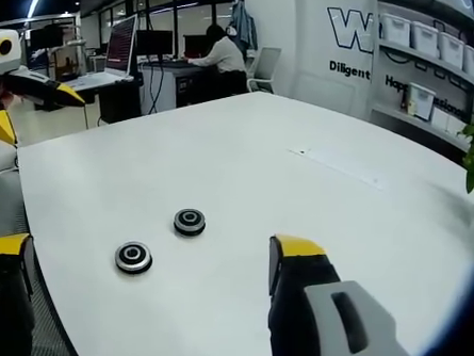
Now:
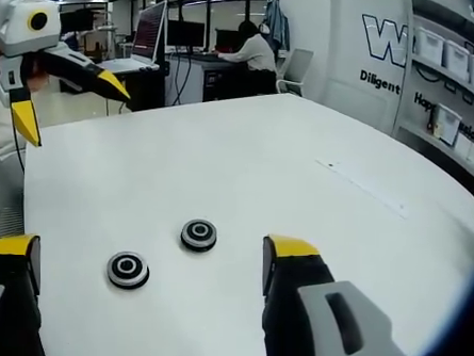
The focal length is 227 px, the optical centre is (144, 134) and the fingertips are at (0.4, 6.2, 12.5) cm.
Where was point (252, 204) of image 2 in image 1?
[234, 192]
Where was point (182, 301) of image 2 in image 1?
[184, 278]
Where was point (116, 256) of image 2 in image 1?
[123, 246]
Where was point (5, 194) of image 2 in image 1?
[9, 207]
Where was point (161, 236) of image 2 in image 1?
[155, 225]
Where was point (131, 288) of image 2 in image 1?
[137, 272]
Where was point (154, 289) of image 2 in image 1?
[158, 272]
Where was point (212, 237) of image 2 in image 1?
[201, 222]
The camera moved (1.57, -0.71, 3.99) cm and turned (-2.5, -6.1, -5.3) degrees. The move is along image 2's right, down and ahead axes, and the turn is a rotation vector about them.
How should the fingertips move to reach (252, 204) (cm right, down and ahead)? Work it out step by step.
Match in image 1: (234, 192)
Lens distortion: too large to triangulate
Depth ~ 30.1 cm
Right of the camera ~ 16.3 cm
Down from the camera ~ 10.5 cm
Offset = (right, down, depth) - fingertips = (16.3, 10.5, 30.1) - (0.4, 6.2, 12.5) = (15.9, 4.3, 17.6) cm
Between the fingers? no
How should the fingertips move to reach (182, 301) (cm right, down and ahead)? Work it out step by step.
Match in image 1: (184, 278)
Lens distortion: too large to triangulate
Depth ~ 17.4 cm
Right of the camera ~ 3.7 cm
Down from the camera ~ 16.2 cm
Offset = (right, down, depth) - fingertips = (3.7, 16.2, 17.4) - (0.4, 6.2, 12.5) = (3.3, 10.0, 4.9) cm
Between the fingers? no
